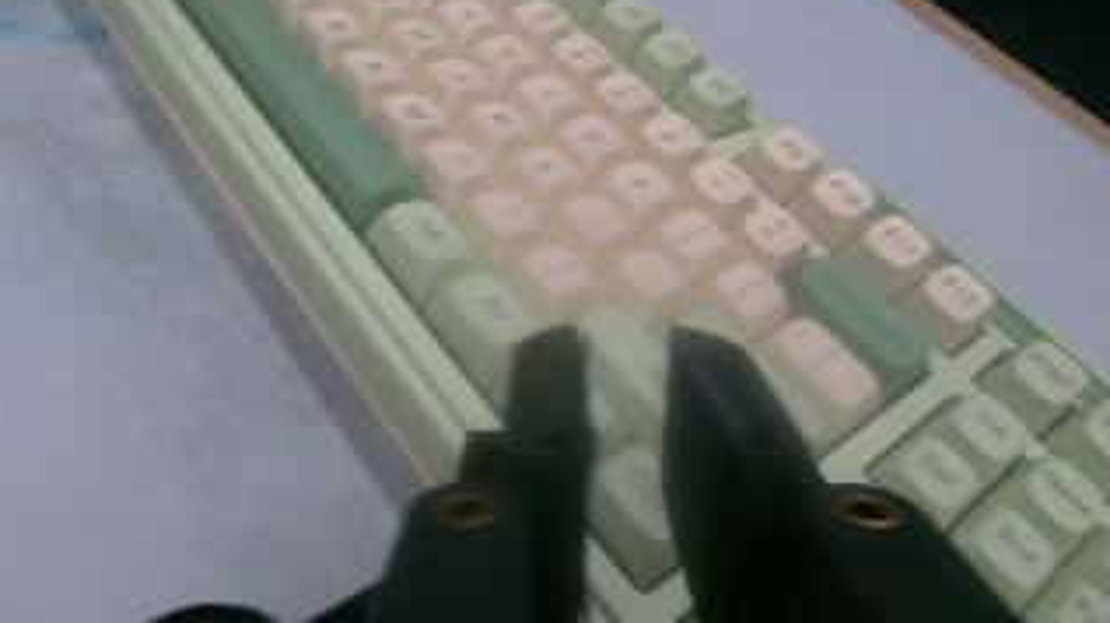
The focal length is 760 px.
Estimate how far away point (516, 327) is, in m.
0.149
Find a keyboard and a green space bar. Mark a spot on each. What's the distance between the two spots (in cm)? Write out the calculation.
Keyboard: at (498, 162), depth ~ 18.2 cm
Green space bar: at (365, 180), depth ~ 16.3 cm
Difference across the image ~ 2.8 cm
Depth difference = 18.2 - 16.3 = 1.9 cm
Straight-line distance = sqrt(difference across the image**2 + depth difference**2) = sqrt(2.8**2 + 1.9**2) = 3.4 cm
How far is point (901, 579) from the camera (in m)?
0.062
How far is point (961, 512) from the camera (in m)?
0.154
